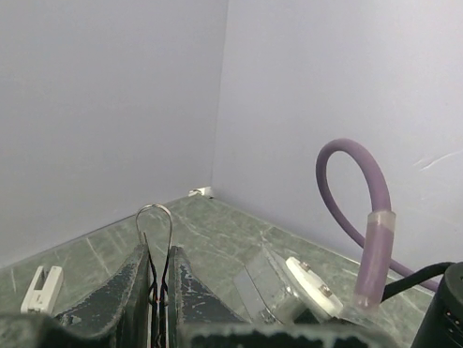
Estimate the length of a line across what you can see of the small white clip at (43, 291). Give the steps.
Real size ≈ 4.3 cm
Opposite edges: (30, 286), (57, 296)
Size in the image = √((57 - 30)² + (296 - 286)²) = 29 px
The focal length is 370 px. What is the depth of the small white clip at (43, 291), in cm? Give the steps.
Depth = focal length · real size / size in the image = 370 · 4.3 / 29 = 54.9 cm
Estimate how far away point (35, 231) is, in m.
0.67
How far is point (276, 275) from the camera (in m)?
0.16
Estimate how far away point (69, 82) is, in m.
0.60
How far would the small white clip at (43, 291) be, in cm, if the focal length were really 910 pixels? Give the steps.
Depth = focal length · real size / size in the image = 910 · 4.3 / 29 = 134.9 cm
